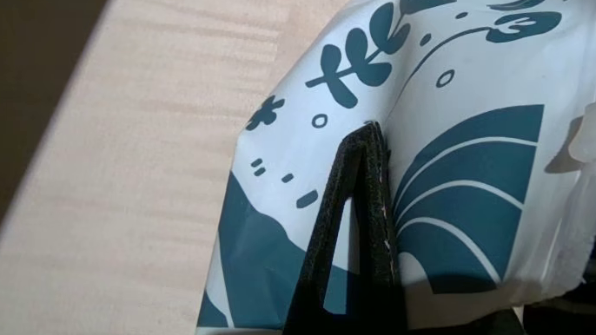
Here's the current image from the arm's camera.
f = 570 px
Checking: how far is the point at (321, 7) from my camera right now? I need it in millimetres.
The point at (321, 7) sits 262 millimeters from the camera.

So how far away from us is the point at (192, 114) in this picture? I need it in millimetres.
The range from the camera to the point at (192, 114) is 237 millimeters.

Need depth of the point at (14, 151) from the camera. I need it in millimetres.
The distance between the lens and the point at (14, 151) is 226 millimeters.

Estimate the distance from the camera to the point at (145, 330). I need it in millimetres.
The z-distance from the camera to the point at (145, 330) is 204 millimeters.

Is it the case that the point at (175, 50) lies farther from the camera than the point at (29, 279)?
Yes.

